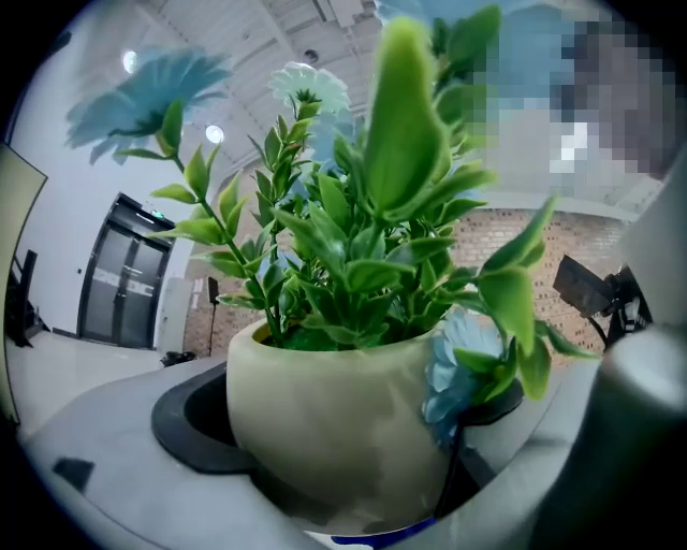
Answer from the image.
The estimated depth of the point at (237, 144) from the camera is 150.8 inches.
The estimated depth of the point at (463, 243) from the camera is 57.9 inches.
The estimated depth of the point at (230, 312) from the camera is 89.4 inches.
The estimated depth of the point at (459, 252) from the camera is 57.4 inches.
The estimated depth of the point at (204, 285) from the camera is 110.3 inches.
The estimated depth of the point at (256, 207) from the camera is 114.5 inches.
